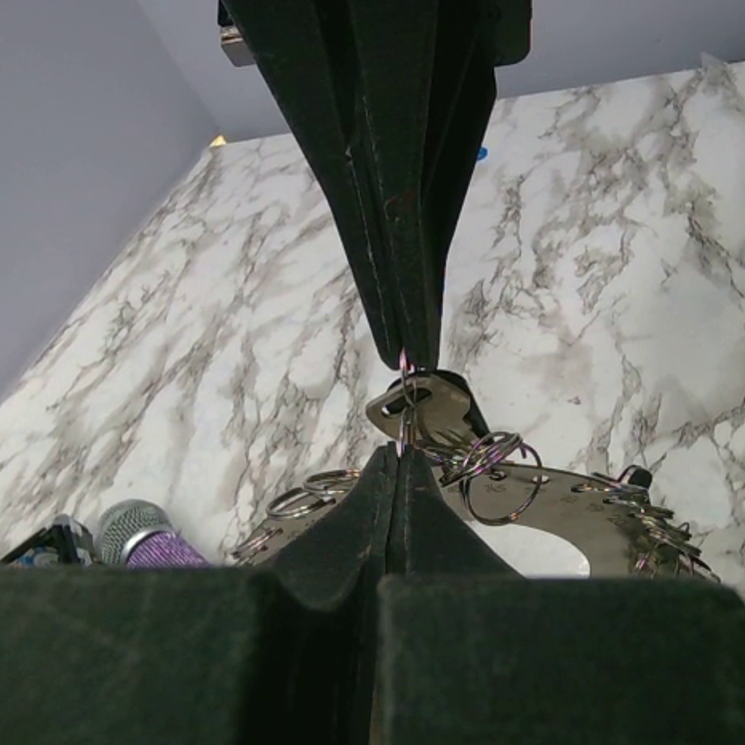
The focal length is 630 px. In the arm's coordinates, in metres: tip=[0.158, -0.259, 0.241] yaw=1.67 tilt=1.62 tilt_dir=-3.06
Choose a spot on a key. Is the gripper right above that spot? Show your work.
Key: at (450, 419)
Going straight down, the gripper lands at: (571, 717)
Offset right in the picture: about 0.012 m, after correcting for the viewing angle (in raw pixels, the point is left of the landing spot)
Offset up in the picture: about 0.012 m
Picture right, in the arm's axes = (cos(yaw), sin(yaw)) = (cos(1.67), sin(1.67)) = (-0.099, 0.995)
Picture up, in the arm's axes = (-sin(yaw), cos(yaw)) = (-0.995, -0.099)
Move = offset right * picture right + offset up * picture up = 0.012 * (-0.099, 0.995) + 0.012 * (-0.995, -0.099) = (-0.013, 0.011) m
Target = tip + move = (0.158, -0.259) + (-0.013, 0.011) = (0.145, -0.248) m
Length of the move = sqrt((-0.013)^2 + 0.011^2) = 0.017 m
Lined up (within 0.02 m)? 0.017 < 0.02, so yes
